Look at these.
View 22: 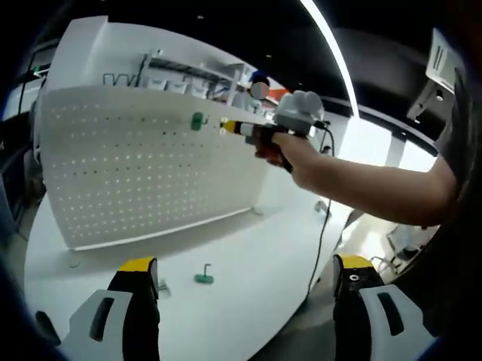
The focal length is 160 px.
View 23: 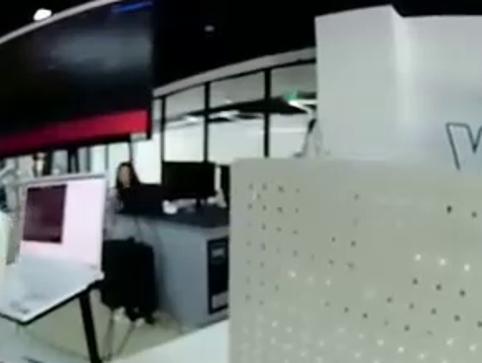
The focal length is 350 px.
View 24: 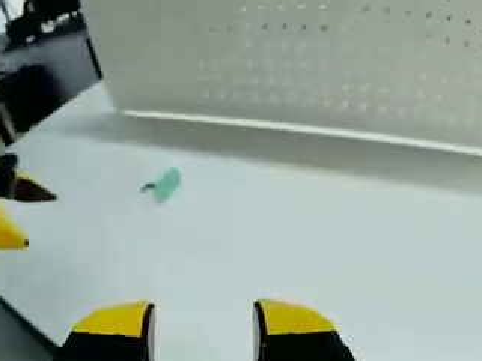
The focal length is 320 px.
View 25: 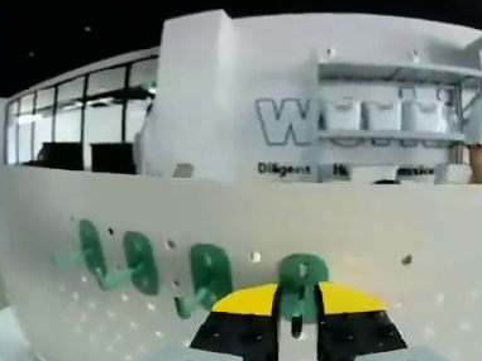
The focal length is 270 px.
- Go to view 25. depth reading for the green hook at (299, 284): 0.128 metres
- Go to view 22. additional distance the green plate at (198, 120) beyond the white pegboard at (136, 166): 0.060 metres
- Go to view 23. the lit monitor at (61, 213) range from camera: 0.815 metres
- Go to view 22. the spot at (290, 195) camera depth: 0.939 metres
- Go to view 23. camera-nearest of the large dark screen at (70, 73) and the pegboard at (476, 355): the pegboard
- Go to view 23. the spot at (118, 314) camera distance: 2.572 metres
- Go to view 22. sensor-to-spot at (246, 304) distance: 0.273 metres
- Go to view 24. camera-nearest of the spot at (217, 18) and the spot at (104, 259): the spot at (104, 259)
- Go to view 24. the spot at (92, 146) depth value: 0.493 metres
